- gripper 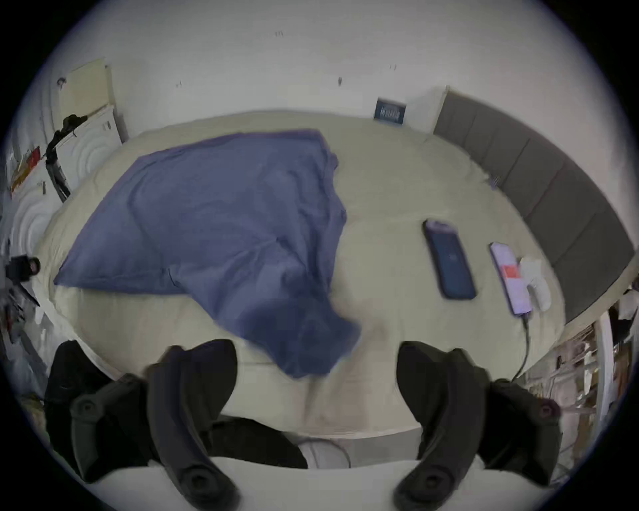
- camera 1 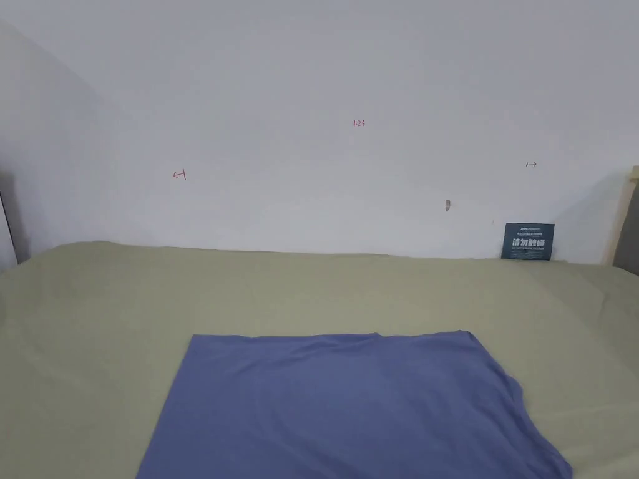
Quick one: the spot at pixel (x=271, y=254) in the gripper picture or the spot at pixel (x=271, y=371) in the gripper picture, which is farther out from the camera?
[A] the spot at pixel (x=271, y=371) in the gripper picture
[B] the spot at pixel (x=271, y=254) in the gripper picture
B
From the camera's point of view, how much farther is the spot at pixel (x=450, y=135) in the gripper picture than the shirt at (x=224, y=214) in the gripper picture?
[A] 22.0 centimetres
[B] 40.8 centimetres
B
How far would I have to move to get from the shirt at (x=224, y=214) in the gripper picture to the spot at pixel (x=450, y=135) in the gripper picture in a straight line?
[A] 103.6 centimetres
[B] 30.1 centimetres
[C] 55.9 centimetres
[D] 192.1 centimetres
A
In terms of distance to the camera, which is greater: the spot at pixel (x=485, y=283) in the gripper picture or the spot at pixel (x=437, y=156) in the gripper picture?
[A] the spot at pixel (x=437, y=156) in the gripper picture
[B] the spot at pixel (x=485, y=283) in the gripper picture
A
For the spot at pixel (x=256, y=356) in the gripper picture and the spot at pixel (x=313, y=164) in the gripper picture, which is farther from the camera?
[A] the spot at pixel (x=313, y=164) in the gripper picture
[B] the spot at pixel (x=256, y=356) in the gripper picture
A
